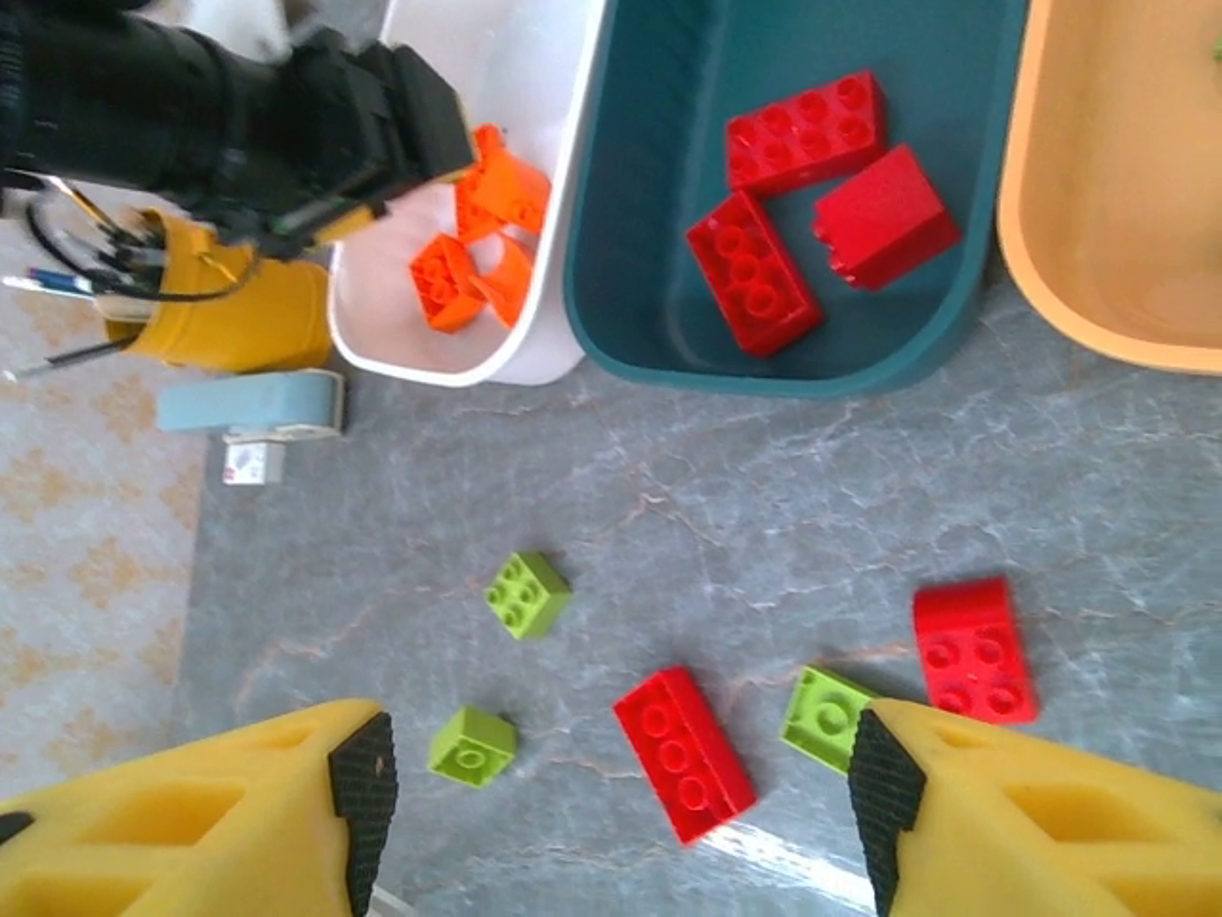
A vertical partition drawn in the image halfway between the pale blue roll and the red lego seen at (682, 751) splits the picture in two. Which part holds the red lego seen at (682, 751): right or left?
right
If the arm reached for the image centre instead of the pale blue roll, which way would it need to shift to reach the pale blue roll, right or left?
left
